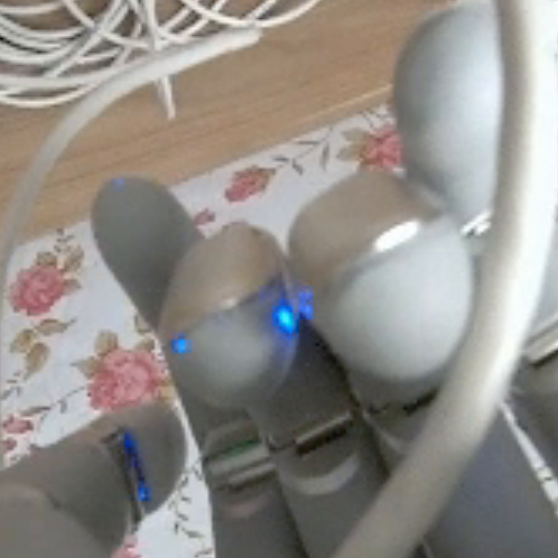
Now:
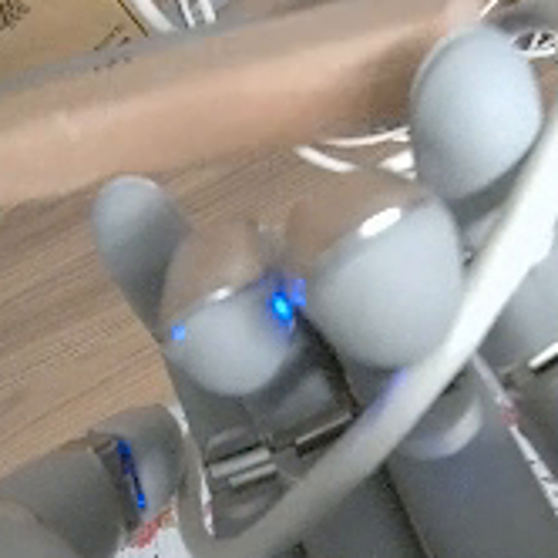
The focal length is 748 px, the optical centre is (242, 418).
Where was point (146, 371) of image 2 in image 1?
out of view
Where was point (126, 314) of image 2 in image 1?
out of view
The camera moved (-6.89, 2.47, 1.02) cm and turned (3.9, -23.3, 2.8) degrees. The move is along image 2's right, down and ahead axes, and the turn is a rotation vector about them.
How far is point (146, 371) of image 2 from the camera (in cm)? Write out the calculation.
Same point in image 1: out of view, so can't triangulate
Depth ≈ 64.9 cm
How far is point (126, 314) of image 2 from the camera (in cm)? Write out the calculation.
Same point in image 1: out of view, so can't triangulate
Depth ≈ 60.3 cm
